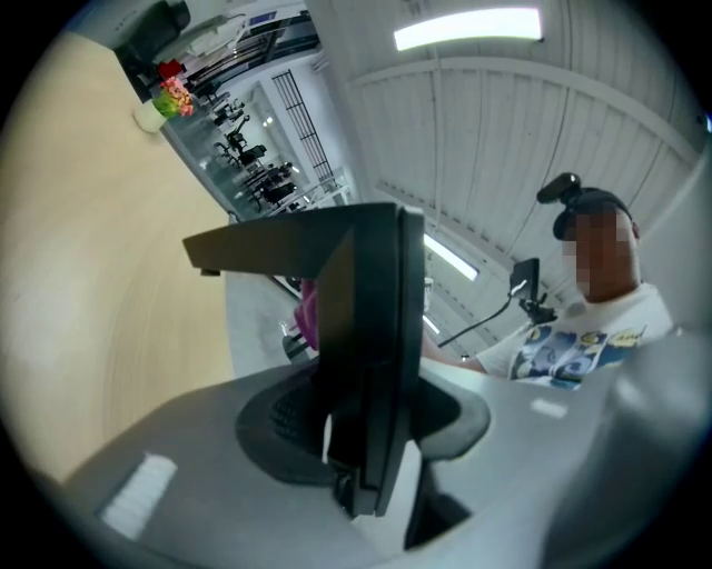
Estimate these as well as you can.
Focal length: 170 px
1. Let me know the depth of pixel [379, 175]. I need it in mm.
2869 millimeters
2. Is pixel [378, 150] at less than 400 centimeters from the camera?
yep
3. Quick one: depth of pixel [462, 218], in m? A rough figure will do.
1.94 meters
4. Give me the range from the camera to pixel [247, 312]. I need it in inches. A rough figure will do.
62 inches
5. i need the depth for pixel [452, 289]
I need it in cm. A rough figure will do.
316 centimeters
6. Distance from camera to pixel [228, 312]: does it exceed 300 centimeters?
nope
